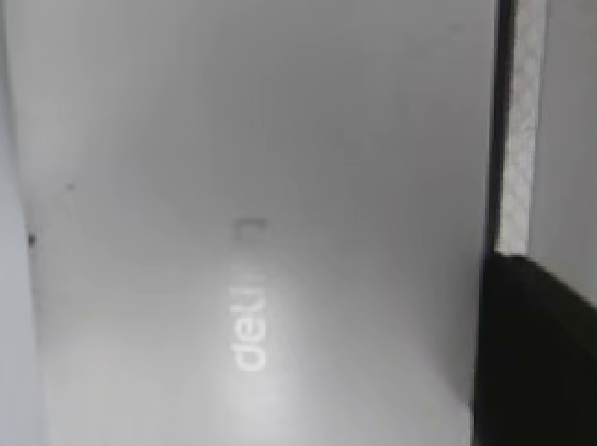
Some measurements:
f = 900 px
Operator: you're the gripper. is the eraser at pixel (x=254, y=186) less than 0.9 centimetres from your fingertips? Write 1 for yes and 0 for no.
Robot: 0
